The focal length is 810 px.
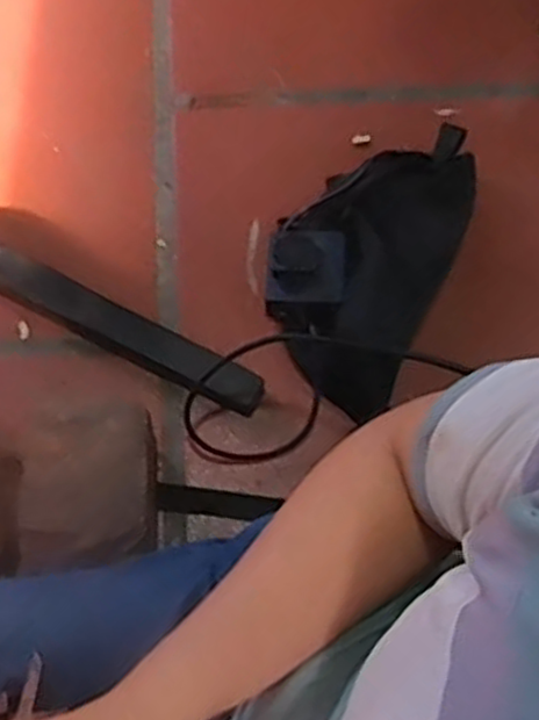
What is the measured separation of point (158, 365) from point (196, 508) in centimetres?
13.6

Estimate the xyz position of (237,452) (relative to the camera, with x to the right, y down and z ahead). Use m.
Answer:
(-0.030, 0.085, 0.737)

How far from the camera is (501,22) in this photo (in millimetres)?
882

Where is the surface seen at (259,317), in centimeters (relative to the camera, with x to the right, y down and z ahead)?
(-1.0, -4.0, 76.8)

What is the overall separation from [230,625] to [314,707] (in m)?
0.068

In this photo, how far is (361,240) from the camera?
2.466ft

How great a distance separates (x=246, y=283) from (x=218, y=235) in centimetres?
6.0

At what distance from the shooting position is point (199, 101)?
33.30 inches

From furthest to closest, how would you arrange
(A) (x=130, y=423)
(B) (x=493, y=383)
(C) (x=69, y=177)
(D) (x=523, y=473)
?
1. (C) (x=69, y=177)
2. (A) (x=130, y=423)
3. (B) (x=493, y=383)
4. (D) (x=523, y=473)

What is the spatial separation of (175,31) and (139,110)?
0.103 meters

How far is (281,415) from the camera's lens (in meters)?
0.749

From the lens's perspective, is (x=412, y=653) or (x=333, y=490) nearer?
(x=412, y=653)

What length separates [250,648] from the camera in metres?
0.394

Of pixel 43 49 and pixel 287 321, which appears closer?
pixel 287 321

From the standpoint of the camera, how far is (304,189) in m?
0.822

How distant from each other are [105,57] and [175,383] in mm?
364

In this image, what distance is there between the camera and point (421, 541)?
1.355 feet

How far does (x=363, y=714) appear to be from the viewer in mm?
322

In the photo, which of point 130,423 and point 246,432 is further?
point 246,432

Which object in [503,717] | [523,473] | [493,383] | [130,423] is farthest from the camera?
[130,423]

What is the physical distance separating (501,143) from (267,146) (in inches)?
9.10

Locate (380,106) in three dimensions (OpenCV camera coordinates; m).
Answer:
(0.111, -0.259, 0.852)

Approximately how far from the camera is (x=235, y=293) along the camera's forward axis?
2.568 feet
